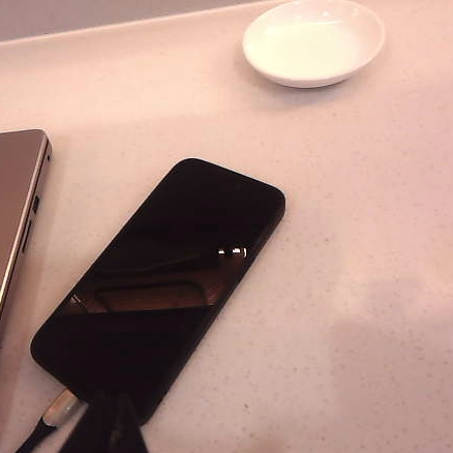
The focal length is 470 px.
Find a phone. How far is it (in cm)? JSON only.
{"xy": [129, 325], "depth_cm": 25.5}
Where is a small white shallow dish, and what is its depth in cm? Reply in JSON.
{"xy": [311, 41], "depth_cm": 37.3}
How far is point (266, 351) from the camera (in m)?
0.243
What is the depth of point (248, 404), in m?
0.230
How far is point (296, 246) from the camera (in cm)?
27.6
